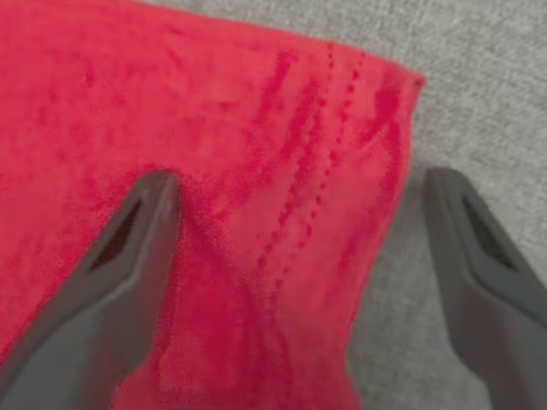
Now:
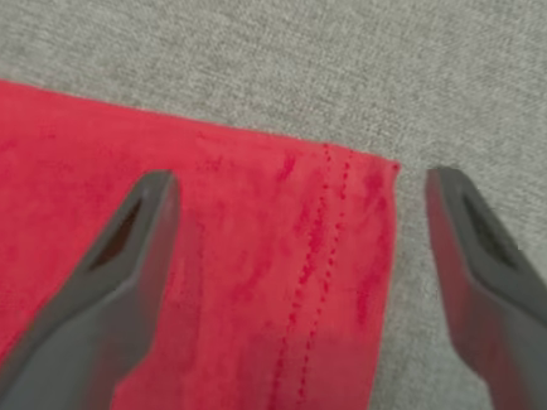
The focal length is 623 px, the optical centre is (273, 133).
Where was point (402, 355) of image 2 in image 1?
[420, 289]
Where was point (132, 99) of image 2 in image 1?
out of view
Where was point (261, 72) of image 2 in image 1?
out of view
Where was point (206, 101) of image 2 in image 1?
out of view
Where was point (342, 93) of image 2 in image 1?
out of view
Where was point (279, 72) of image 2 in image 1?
out of view
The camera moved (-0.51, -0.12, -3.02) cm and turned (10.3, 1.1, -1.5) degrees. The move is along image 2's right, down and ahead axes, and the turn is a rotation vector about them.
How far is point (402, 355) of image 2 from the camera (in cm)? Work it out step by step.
In image 1: (420, 289)
Lens distortion: small
Without the rotation = (420, 289) rotated by (-10.3, -1.1, 1.5) degrees = (411, 418)
Parallax in y = 418 - 355 = 63 px
Pixels from centre = 418 - 133 = 285 px
Depth = (focal length * move down - pixels from centre * move ahead) / parallax = (623 * (-0.12) - 285 * (-3.02)) / 63 = (-74.76 - (-860.7)) / 63 = 785.94 / 63 = 12.5 cm
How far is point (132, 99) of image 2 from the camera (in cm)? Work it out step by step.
In image 1: out of view, so can't triangulate
Depth: about 13.6 cm
